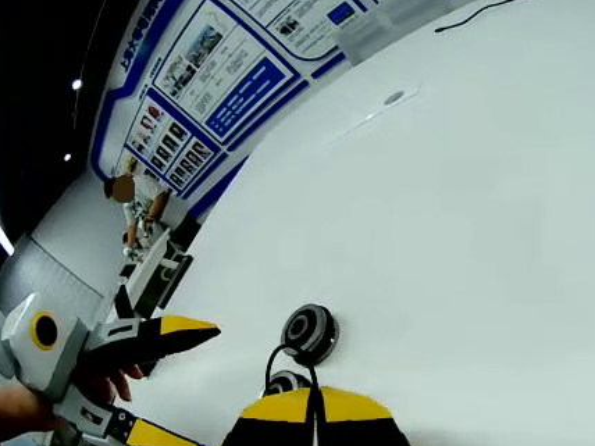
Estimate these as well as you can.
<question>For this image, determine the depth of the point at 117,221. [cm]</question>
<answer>about 409.6 cm</answer>
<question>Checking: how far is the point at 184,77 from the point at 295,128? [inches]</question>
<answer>about 85.8 in</answer>
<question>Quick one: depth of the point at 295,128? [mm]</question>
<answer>about 842 mm</answer>
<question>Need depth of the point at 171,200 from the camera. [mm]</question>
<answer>about 2447 mm</answer>
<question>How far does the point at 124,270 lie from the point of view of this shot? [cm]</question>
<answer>about 289.5 cm</answer>
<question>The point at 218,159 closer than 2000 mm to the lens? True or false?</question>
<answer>false</answer>
